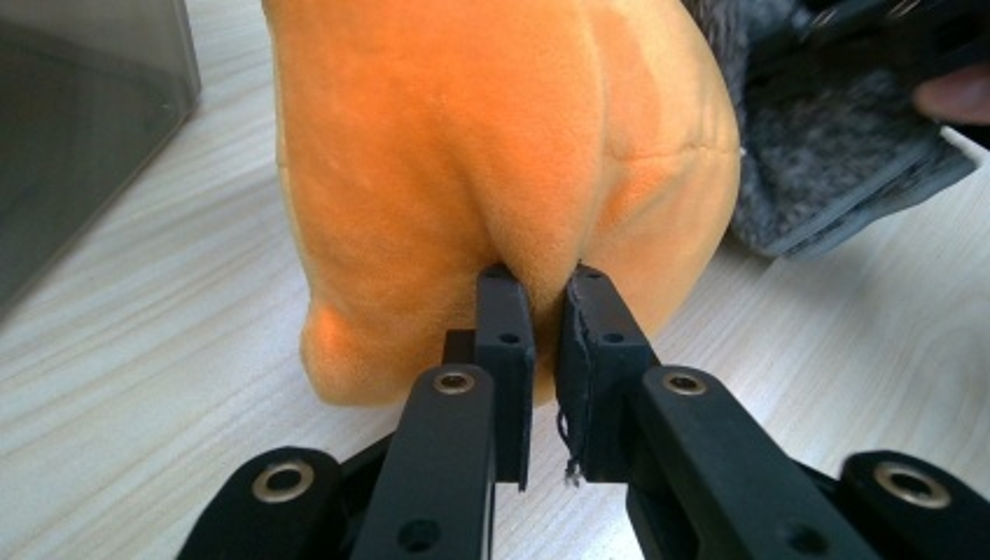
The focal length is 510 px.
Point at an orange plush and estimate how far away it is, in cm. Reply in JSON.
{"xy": [468, 150], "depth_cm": 10.7}
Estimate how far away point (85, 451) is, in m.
0.137
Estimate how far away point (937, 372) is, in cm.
21.2
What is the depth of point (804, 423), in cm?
18.6
